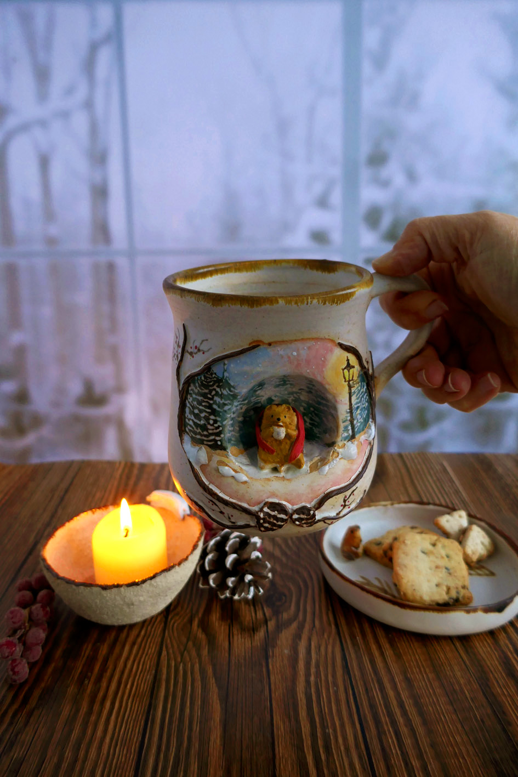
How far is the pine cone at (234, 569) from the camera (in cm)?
35.7
